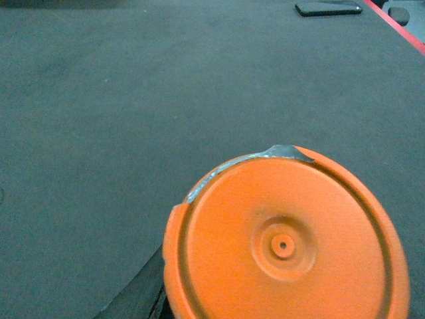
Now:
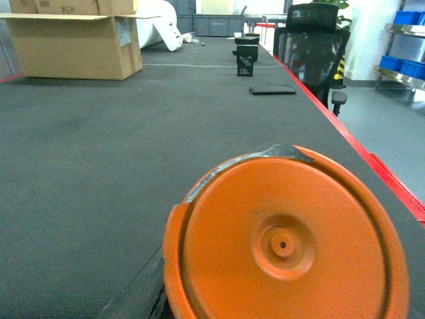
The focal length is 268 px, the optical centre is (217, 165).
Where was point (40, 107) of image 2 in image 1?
[14, 41]
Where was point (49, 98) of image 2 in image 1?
[26, 26]
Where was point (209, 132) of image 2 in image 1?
[252, 79]
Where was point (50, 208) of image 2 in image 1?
[26, 227]
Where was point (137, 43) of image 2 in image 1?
out of view
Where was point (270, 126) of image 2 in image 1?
[338, 67]
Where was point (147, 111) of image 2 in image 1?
[160, 46]
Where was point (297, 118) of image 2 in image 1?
[373, 53]
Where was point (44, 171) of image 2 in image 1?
[18, 152]
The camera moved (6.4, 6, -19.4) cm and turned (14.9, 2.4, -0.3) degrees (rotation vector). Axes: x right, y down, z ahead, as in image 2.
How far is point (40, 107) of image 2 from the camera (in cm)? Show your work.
In image 1: (14, 41)
Lens distortion: small
Corrected for the turn = (14, 41) rotated by (-14.9, -2.4, 0.3) degrees = (14, 115)
Parallax in x = 14 − 40 = -26 px
Pixels from centre = 14 − 217 = -203 px
Depth = (focal length × move right − pixels from centre × move ahead) / parallax = (268 × 6.4 − (-203) × (-19.4)) / (-26) = (1715.2 − 3938.2) / (-26) = -2223 / (-26) = 85.5 cm
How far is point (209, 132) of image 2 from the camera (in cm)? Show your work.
In image 1: (252, 79)
Lens distortion: small
Corrected for the turn = (252, 79) rotated by (-14.9, -2.4, 0.3) degrees = (239, 152)
Parallax in x = 239 − 209 = 30 px
Pixels from centre = 239 − 217 = 22 px
Depth = (focal length × move right − pixels from centre × move ahead) / parallax = (268 × 6.4 − 22 × (-19.4)) / 30 = (1715.2 − (-426.8)) / 30 = 2142 / 30 = 71.4 cm
